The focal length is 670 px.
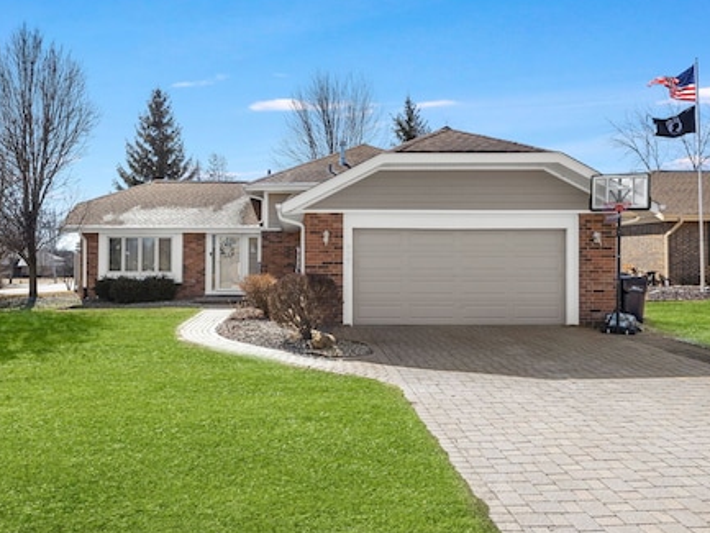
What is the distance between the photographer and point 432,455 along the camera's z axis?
5686mm

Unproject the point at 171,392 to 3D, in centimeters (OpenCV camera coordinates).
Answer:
(-216, 149, 784)

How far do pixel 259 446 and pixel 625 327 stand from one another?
1002 centimetres

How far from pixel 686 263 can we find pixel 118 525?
1006 inches

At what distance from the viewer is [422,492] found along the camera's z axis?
4.79 metres

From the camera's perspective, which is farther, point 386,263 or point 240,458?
point 386,263

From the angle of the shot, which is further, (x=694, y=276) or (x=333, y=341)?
(x=694, y=276)

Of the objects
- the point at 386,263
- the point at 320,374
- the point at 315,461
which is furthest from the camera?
the point at 386,263

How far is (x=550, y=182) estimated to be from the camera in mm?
14305

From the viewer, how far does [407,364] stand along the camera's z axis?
1012cm

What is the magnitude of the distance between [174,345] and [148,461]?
6189mm

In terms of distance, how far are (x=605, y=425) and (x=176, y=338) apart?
7.77 meters

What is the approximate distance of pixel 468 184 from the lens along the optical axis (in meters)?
14.3

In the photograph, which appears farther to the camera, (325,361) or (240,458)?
(325,361)

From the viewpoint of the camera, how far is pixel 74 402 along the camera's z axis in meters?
7.34

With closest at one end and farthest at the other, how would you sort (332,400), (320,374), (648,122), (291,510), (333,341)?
(291,510), (332,400), (320,374), (333,341), (648,122)

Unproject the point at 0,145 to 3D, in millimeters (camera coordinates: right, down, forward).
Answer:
(-12329, -4218, 22634)

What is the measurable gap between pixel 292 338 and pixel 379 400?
4.82m

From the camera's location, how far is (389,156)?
13.9 meters

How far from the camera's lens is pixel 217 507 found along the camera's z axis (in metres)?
4.43

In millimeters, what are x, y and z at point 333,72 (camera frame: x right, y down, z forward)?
(-1245, -11166, 38362)

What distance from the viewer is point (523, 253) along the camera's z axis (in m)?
14.4

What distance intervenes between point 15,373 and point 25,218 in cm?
1582
